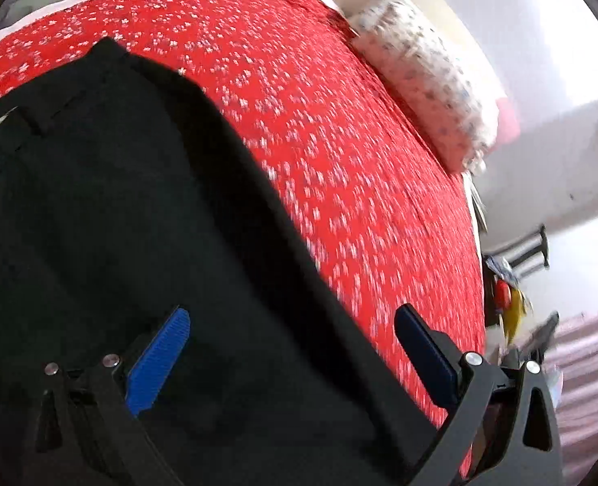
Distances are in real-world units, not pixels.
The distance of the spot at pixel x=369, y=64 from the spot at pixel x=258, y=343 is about 964 millimeters.
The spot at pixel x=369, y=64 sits 723 millimeters from the camera.
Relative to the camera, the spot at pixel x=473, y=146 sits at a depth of 796 millimeters.
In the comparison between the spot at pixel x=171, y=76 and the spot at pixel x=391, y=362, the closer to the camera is the spot at pixel x=171, y=76.
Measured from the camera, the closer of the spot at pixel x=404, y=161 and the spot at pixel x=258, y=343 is the spot at pixel x=258, y=343.
